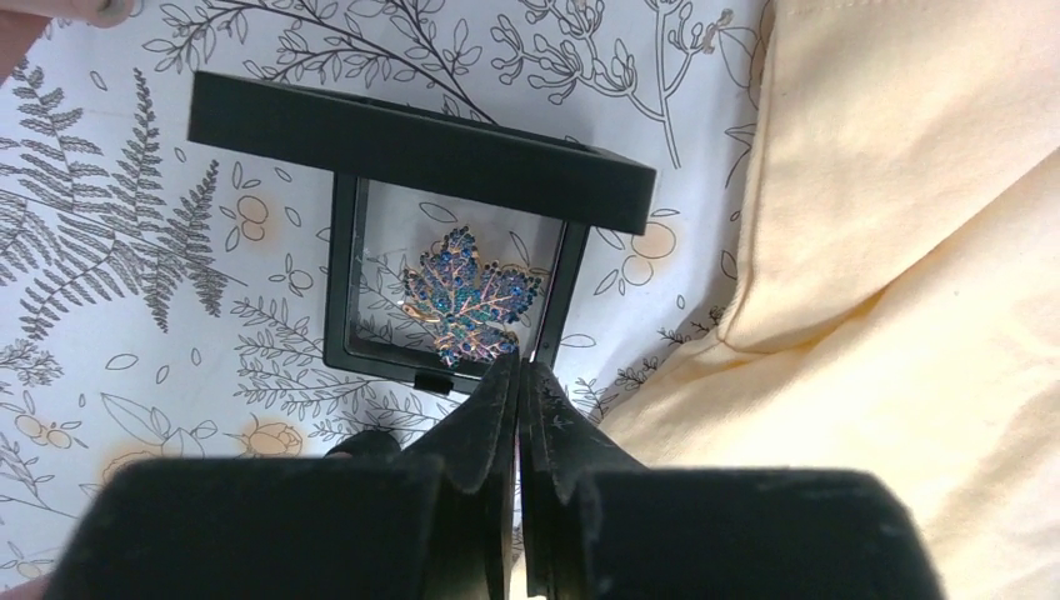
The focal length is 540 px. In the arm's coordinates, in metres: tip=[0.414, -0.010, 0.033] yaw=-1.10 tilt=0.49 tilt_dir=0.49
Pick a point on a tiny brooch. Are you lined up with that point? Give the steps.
Tiny brooch: pixel (465, 294)
Going straight down, the gripper lands at: (525, 348)
Error right in the picture ≈ -0.017 m
Error up in the picture ≈ 0.019 m
Picture right, in the arm's axes = (cos(yaw), sin(yaw)) = (cos(-1.10), sin(-1.10)) = (0.454, -0.891)
Picture up, in the arm's axes = (-sin(yaw), cos(yaw)) = (0.891, 0.454)
Move = error right × picture right + error up × picture up = -0.017 × (0.454, -0.891) + 0.019 × (0.891, 0.454) = (0.009, 0.024) m
New position = tip + move = (0.414, -0.010) + (0.009, 0.024) = (0.423, 0.014) m
Distance to move = √(0.009² + 0.024²) = 0.026 m
Lined up (within 0.02 m)? 0.026 ≥ 0.02, so no
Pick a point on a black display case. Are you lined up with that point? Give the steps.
Black display case: pixel (535, 188)
Going straight down, the gripper lands at: (525, 348)
Error right in the picture ≈ 0.002 m
Error up in the picture ≈ 0.059 m
Picture right, in the arm's axes = (cos(yaw), sin(yaw)) = (cos(-1.10), sin(-1.10)) = (0.454, -0.891)
Picture up, in the arm's axes = (-sin(yaw), cos(yaw)) = (0.891, 0.454)
Move = error right × picture right + error up × picture up = 0.002 × (0.454, -0.891) + 0.059 × (0.891, 0.454) = (0.053, 0.025) m
New position = tip + move = (0.414, -0.010) + (0.053, 0.025) = (0.467, 0.015) m
Distance to move = √(0.053² + 0.025²) = 0.059 m
Lined up (within 0.02 m)? 0.059 ≥ 0.02, so no
